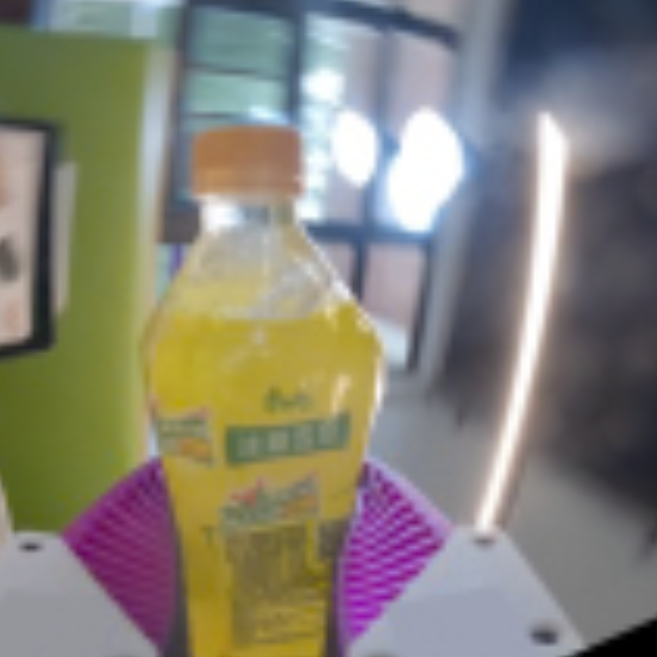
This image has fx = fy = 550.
**Based on this photo, what's the distance between the spot at pixel (572, 397) and the green panel @ (84, 203)? Round it.**
7 ft.

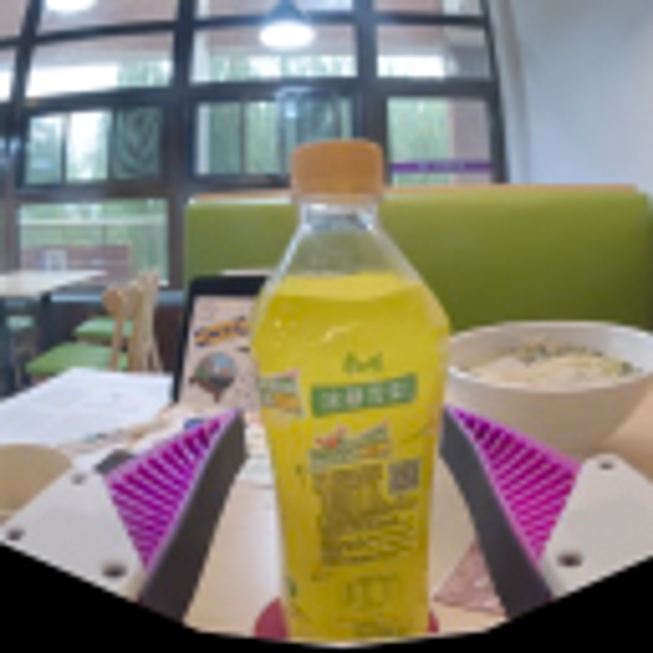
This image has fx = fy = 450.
**Based on this photo, what's the distance between the spot at pixel (63, 329) and the white bowl @ (563, 369)? Round it.**
10 ft.

